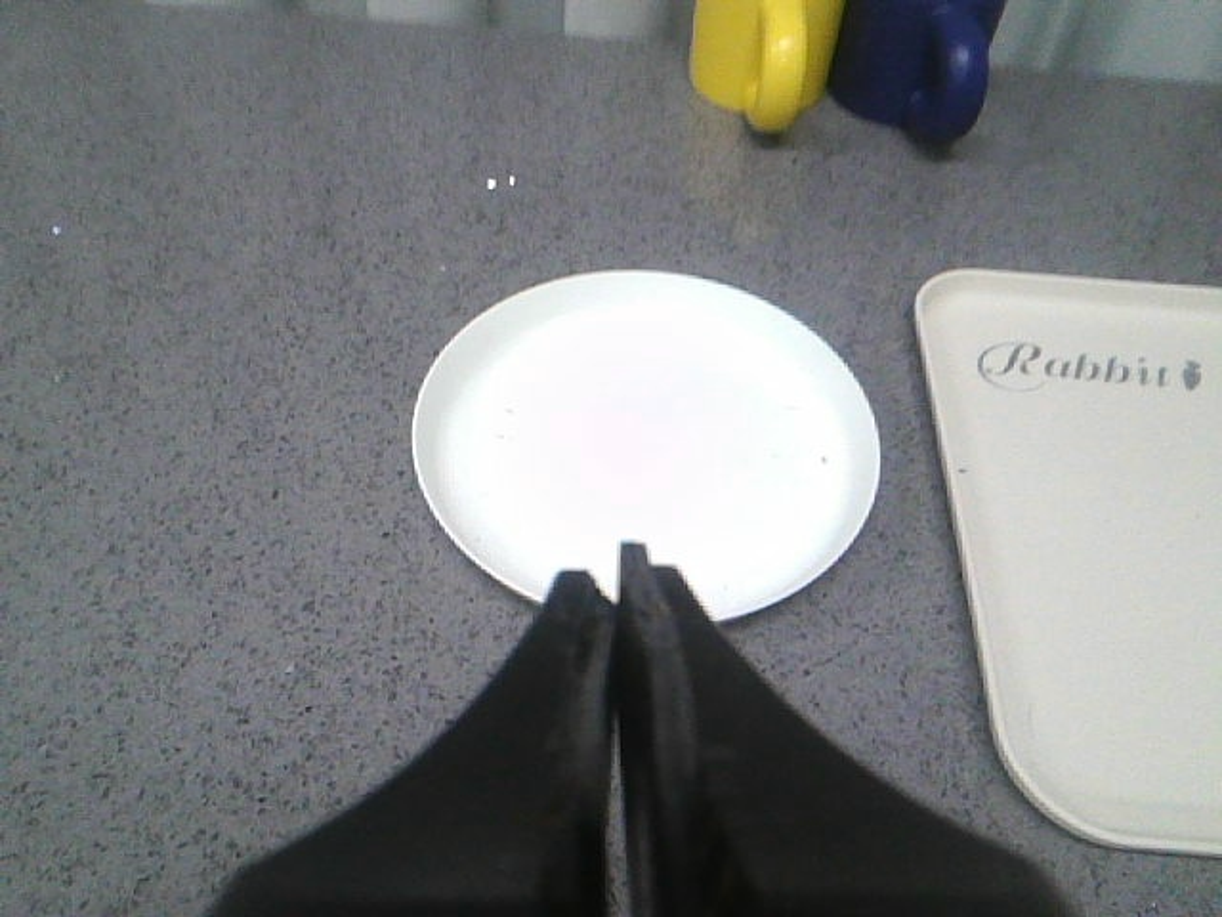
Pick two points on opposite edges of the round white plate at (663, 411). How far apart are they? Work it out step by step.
Real size ≈ 18.4 cm
Edge pixels: (415, 416), (879, 465)
Size in the image = √((879 - 415)² + (465 - 416)²) = 467 px
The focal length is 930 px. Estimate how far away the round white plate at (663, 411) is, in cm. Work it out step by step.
Depth = focal length · real size / size in the image = 930 · 18.4 / 467 = 36.6 cm
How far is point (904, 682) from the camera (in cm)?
32.3
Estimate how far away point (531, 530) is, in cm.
36.0
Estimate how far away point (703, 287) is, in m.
0.434
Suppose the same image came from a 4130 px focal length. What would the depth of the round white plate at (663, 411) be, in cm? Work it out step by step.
Depth = focal length · real size / size in the image = 4130 · 18.4 / 467 = 162.7 cm
